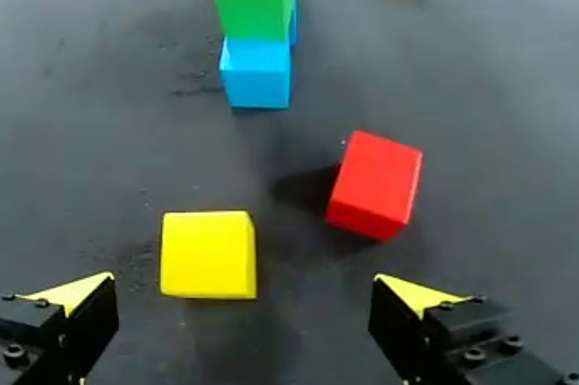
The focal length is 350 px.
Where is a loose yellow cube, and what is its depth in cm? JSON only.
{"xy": [206, 253], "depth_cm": 12.0}
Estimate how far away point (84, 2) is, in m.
0.251
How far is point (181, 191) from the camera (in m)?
0.164
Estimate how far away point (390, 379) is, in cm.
11.2
